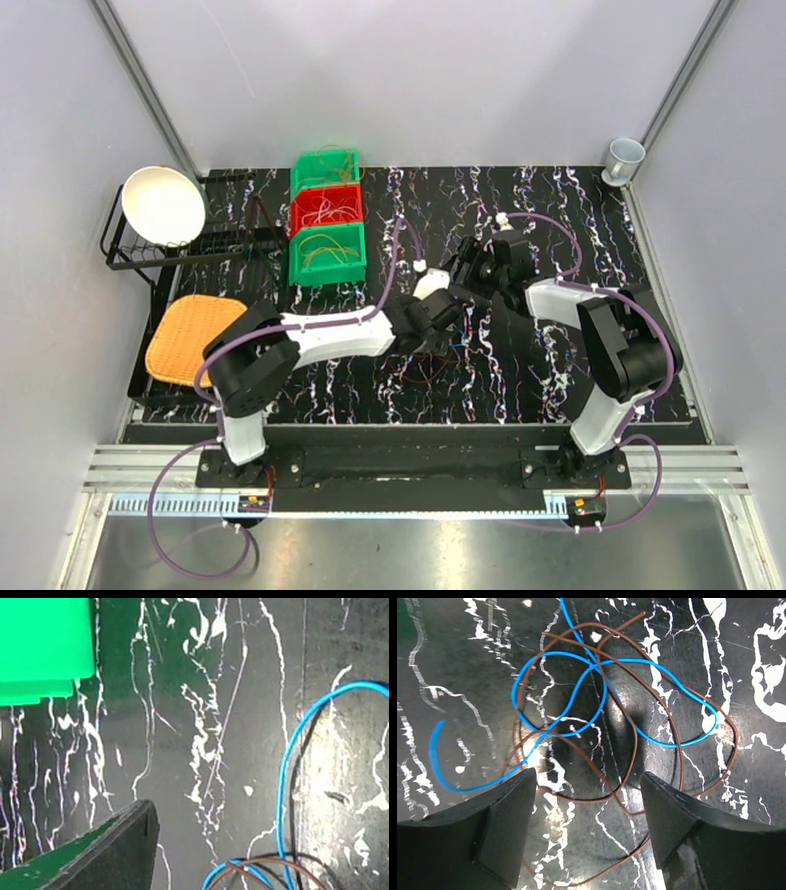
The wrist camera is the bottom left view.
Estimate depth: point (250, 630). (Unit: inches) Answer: It's about 8.8 in away.
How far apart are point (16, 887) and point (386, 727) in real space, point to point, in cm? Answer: Estimated: 13.1 cm.
